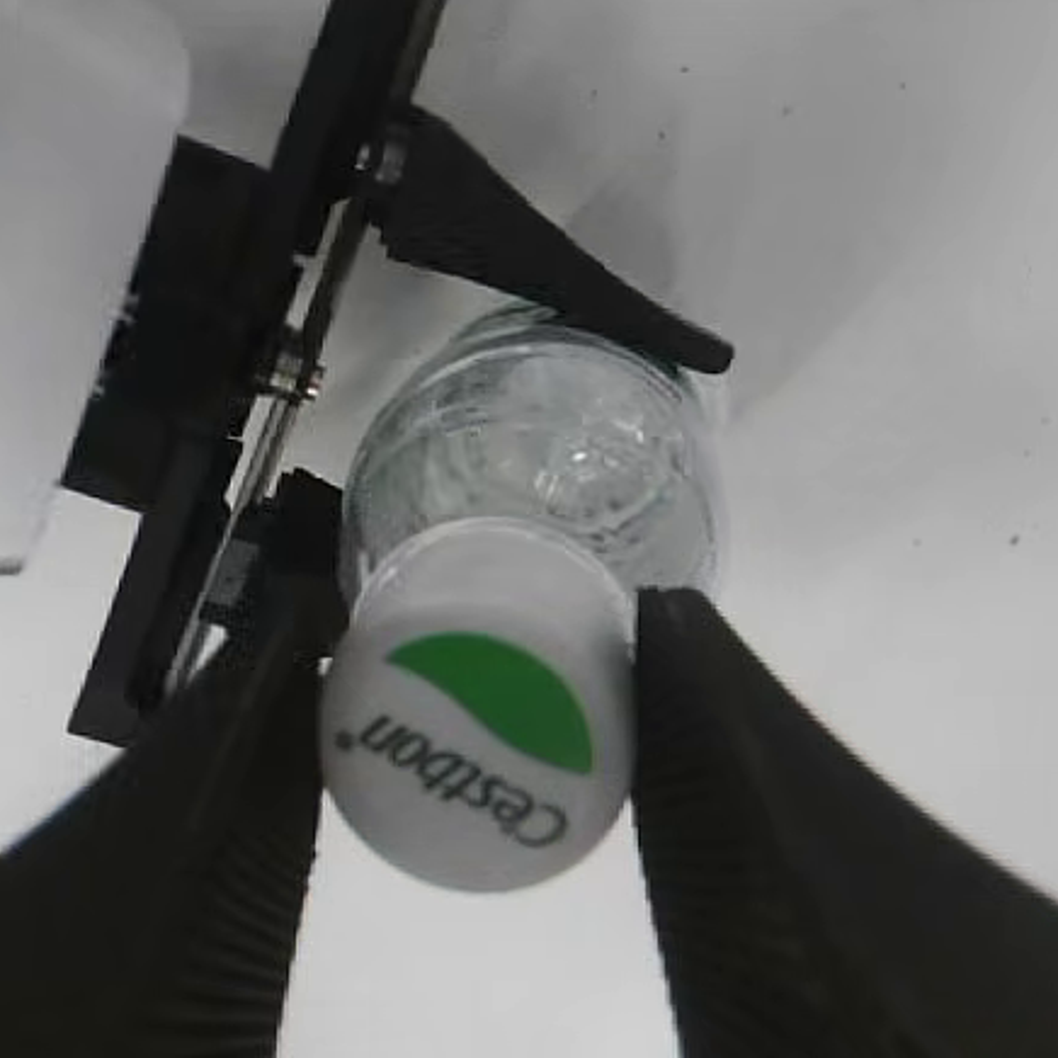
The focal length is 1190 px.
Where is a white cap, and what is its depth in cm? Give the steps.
Pixel: (479, 683)
Edges: (476, 520), (476, 889)
Size in pixels = 889 − 520 = 369 px
Real size ≈ 3.6 cm
Depth = focal length × real size ÷ size in pixels = 1190 × 3.6 ÷ 369 = 11.6 cm
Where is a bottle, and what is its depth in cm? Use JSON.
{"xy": [532, 481], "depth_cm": 16.5}
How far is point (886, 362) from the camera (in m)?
0.277
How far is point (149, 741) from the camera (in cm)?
8.9
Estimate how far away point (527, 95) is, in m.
0.275
